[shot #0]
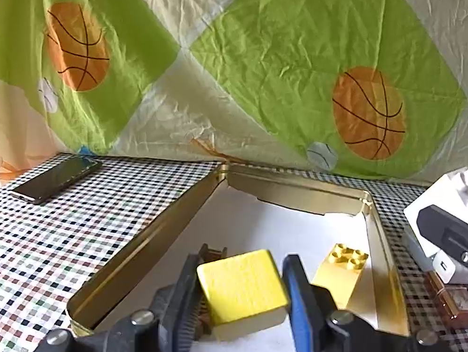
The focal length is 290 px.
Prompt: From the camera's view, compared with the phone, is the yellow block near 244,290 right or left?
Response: right

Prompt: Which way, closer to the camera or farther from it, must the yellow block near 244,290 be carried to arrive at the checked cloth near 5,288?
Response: farther

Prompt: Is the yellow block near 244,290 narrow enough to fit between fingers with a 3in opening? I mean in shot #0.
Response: Yes.

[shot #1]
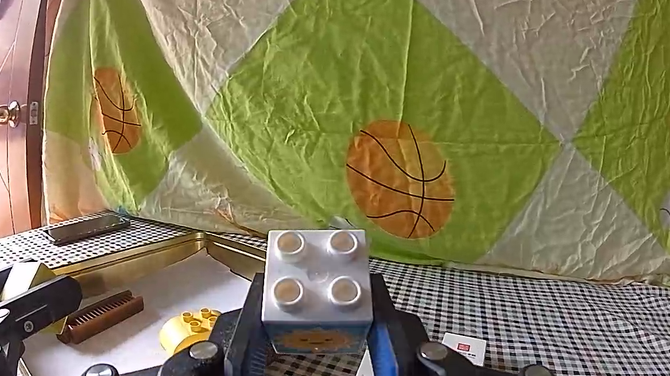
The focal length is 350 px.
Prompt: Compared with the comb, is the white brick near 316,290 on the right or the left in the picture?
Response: right

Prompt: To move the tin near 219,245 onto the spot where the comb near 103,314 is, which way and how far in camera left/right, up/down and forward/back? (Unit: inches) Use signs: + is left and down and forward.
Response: 2.8, 1.7, -6.6

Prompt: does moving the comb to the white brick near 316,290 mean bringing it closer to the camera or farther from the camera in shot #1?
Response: closer

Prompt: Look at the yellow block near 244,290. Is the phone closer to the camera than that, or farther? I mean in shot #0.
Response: farther

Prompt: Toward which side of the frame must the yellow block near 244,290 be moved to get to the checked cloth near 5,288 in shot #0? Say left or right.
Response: left

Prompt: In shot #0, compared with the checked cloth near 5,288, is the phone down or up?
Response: up

